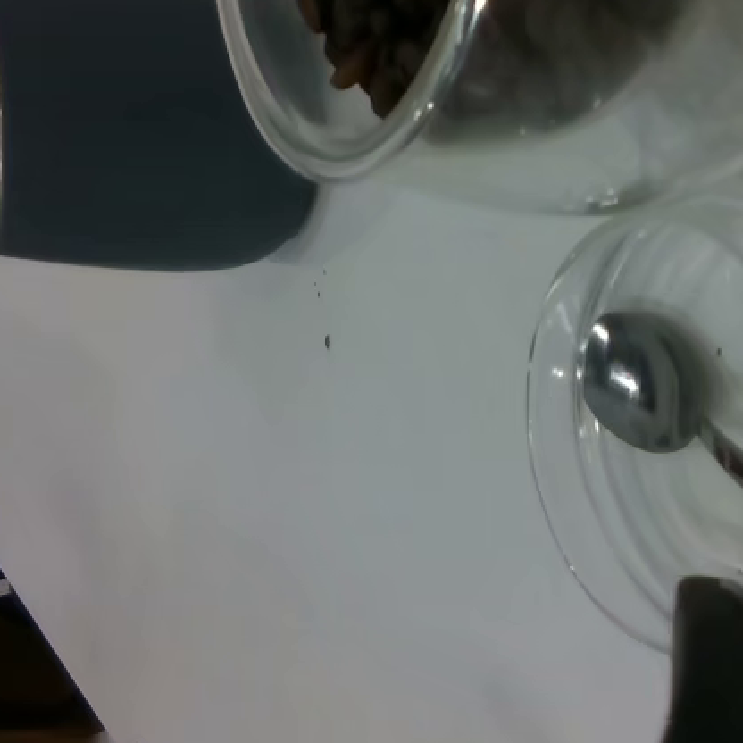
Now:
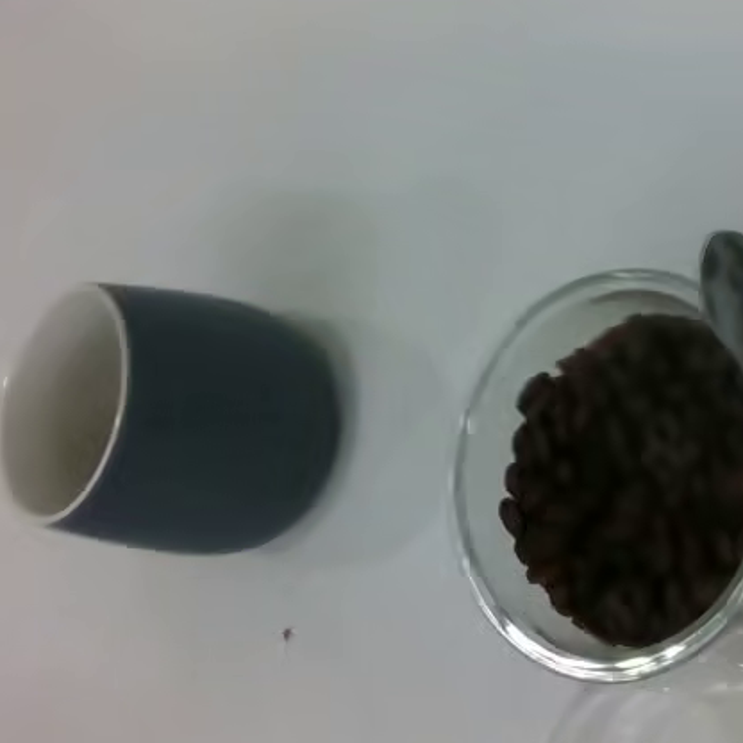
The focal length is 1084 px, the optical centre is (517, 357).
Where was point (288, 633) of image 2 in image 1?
[328, 341]
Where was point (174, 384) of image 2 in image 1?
[52, 45]
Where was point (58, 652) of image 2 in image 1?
[180, 428]
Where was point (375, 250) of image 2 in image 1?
out of view
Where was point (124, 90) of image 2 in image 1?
out of view
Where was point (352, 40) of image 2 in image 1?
out of view
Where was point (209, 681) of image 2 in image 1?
[281, 415]
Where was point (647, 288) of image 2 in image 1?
out of view
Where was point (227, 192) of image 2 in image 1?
out of view
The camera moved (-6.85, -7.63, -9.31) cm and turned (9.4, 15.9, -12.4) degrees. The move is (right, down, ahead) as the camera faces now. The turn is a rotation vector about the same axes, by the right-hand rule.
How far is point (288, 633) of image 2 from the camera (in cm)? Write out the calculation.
Same point in image 1: (328, 341)
Lens distortion: small
With the camera's turn undone = (328, 341) rotated by (-9.4, -15.9, 12.4) degrees = (-19, 447)
Shift in x = -19 - 288 = -307 px
Pixels from centre = -19 - 517 = -536 px
Depth = (focal length · move right - pixels from centre · move ahead) / shift = (1084 · (-6.85) - (-536) · (-9.31)) / (-307) = (-7425.4 - 4990.16) / (-307) = -12415.56 / (-307) = 40.4 cm
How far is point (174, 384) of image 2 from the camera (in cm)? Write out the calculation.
Same point in image 1: (52, 45)
Lens distortion: small
With the camera's turn undone = (52, 45) rotated by (-9.4, -15.9, 12.4) degrees = (-254, 58)
Shift in x = -254 - 174 = -428 px
Pixels from centre = -254 - 517 = -771 px
Depth = (focal length · move right - pixels from centre · move ahead) / shift = (1084 · (-6.85) - (-771) · (-9.31)) / (-428) = (-7425.4 - 7178.01) / (-428) = -14603.41 / (-428) = 34.1 cm
